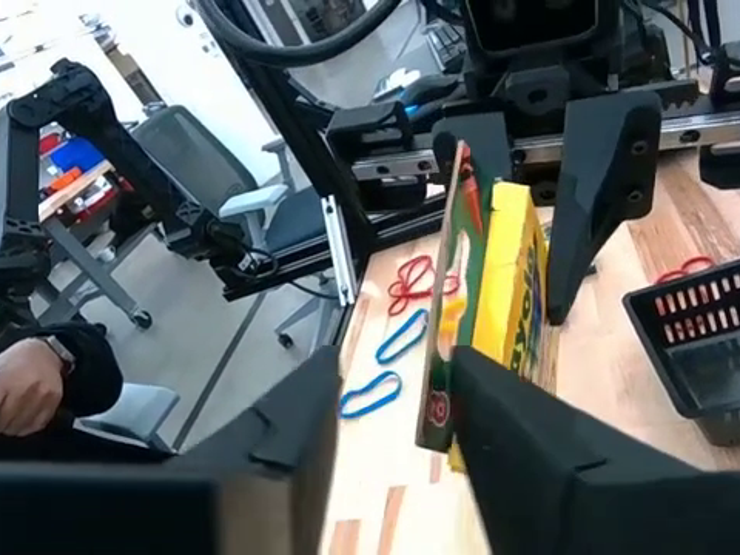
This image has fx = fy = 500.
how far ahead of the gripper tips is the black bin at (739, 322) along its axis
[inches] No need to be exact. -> 9 in more.
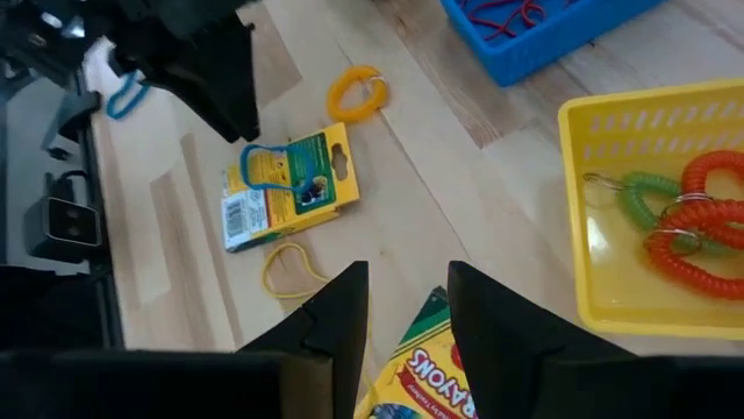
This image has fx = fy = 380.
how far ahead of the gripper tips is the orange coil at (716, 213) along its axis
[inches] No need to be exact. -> 3 in more.
